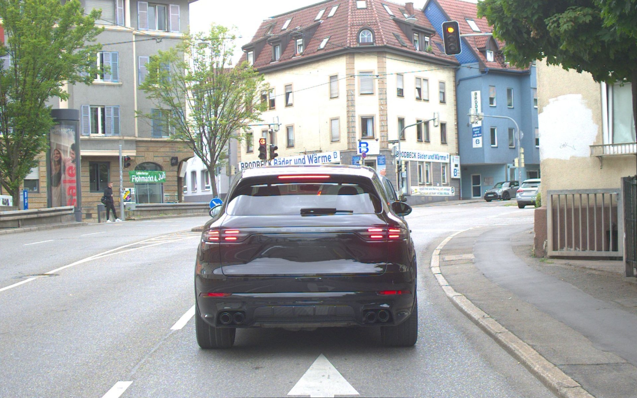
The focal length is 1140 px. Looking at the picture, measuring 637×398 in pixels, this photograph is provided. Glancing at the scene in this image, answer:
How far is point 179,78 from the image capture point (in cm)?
7135

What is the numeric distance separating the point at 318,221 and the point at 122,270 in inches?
441

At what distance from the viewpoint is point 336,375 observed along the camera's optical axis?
8885 mm

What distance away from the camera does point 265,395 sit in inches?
317

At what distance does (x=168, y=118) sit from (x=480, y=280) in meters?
51.4

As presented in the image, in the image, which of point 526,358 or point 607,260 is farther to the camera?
point 607,260

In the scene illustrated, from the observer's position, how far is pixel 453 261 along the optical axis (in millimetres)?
19807

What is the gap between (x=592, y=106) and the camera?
18.9 m

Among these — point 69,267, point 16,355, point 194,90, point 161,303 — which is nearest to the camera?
point 16,355

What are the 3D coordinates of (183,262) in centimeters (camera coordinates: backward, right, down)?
(-2138, -250, 126)

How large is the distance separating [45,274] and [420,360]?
11.5 meters

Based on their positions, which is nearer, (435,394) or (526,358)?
(435,394)

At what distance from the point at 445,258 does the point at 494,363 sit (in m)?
11.2

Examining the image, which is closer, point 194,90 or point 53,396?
point 53,396

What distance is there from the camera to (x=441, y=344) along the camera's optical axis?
10.5 metres

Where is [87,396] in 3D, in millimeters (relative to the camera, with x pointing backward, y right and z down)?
(-8176, -1647, 1437)

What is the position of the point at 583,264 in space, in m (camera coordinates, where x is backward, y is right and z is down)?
(-18.49, 4.35, 1.12)

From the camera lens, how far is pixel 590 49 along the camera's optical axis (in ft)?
43.1

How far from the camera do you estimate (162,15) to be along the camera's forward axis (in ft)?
248

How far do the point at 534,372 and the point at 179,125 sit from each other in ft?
209

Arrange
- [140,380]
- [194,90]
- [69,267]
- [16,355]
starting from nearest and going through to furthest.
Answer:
[140,380] → [16,355] → [69,267] → [194,90]

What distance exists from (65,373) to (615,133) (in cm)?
1210

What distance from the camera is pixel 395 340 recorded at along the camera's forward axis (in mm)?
9878
